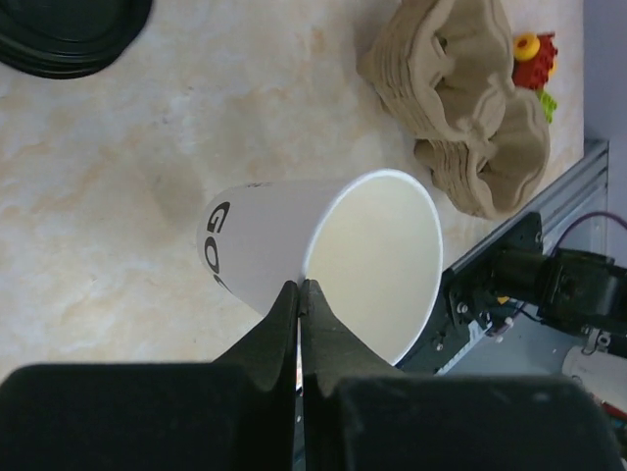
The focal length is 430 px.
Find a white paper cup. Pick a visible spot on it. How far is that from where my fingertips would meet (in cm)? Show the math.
Where the fingertips would meet: at (300, 290), depth ≈ 14.9 cm
White paper cup: at (347, 235), depth ≈ 21.3 cm
Ahead = object depth - fingertip depth = 21.3 - 14.9 = 6.4 cm
Right of the fingertips ≈ 2.3 cm
Down from the fingertips ≈ -2.0 cm
Distance = sqrt(ahead^2 + right^2 + down^2) = sqrt(6.4^2 + 2.3^2 + (-2.0)^2) = 7.1 cm
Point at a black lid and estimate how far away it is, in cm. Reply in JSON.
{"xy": [59, 38], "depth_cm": 19.4}
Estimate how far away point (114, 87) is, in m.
0.256
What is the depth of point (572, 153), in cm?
60.9
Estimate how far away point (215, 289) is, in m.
0.325
